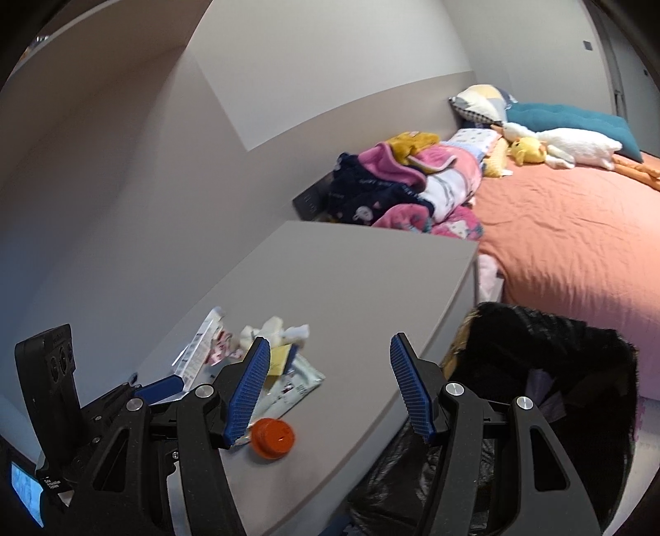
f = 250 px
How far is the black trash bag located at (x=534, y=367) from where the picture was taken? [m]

Approx. 0.315 metres.

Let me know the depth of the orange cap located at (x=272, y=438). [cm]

Approx. 20.2 centimetres.

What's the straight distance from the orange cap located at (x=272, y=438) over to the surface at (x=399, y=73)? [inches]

Approx. 52.3 inches.

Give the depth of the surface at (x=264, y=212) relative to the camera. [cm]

Approx. 62.2 centimetres.

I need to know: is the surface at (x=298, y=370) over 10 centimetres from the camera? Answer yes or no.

Yes.

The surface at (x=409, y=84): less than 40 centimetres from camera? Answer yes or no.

No.

